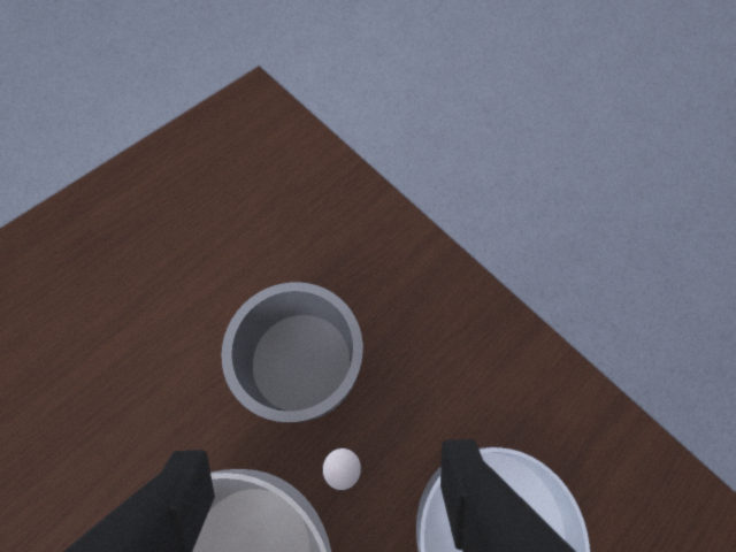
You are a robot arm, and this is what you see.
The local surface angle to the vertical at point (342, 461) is 90 degrees.
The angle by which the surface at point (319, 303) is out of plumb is 1 degree.
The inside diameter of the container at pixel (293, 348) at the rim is 5.7 cm.
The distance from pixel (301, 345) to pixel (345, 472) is 7.3 cm.
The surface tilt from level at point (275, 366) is 0 degrees.
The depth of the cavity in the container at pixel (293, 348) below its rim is 4.4 cm.
